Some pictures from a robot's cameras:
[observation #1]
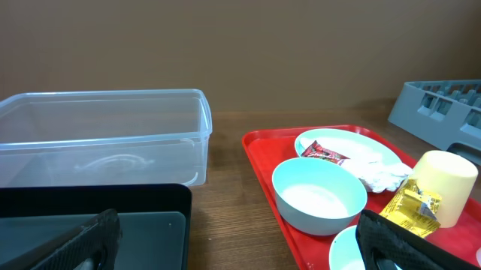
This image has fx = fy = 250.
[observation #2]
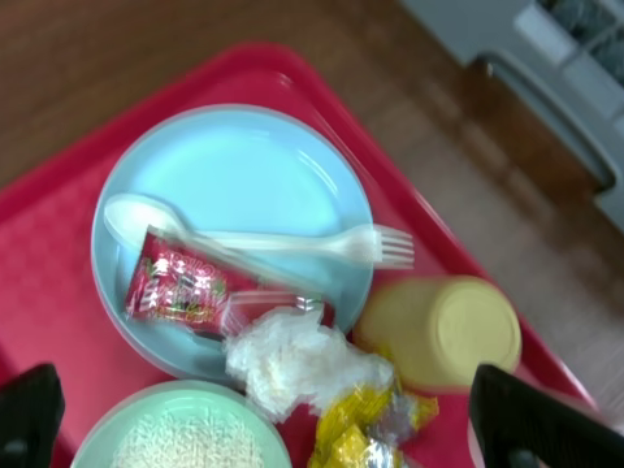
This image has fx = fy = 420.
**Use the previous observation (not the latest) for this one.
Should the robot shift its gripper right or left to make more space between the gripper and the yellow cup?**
left

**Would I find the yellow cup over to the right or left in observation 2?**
right

